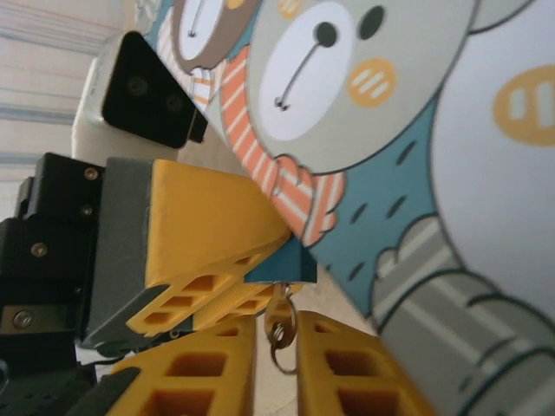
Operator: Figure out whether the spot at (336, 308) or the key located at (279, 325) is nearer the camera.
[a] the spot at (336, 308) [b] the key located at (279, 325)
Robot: [b]
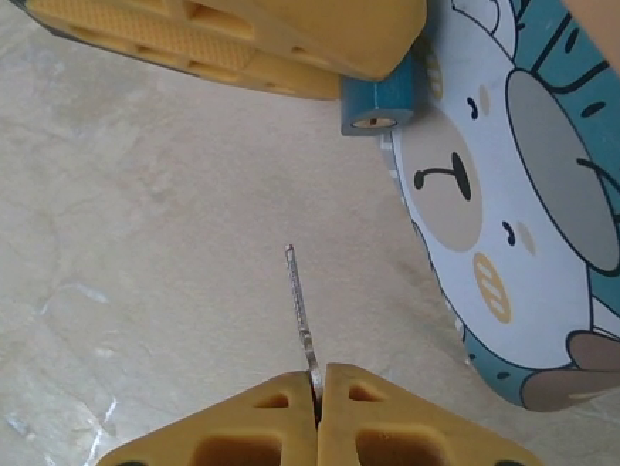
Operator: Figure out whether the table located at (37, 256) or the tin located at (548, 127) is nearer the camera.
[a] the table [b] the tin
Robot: [b]
